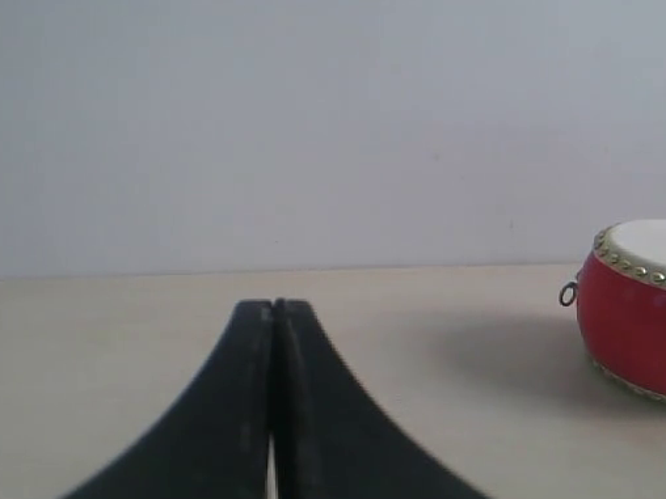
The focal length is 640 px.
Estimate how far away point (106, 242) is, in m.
0.688
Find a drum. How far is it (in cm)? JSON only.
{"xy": [643, 307], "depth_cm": 44.5}
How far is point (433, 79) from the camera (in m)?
0.620
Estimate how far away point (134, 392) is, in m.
0.513
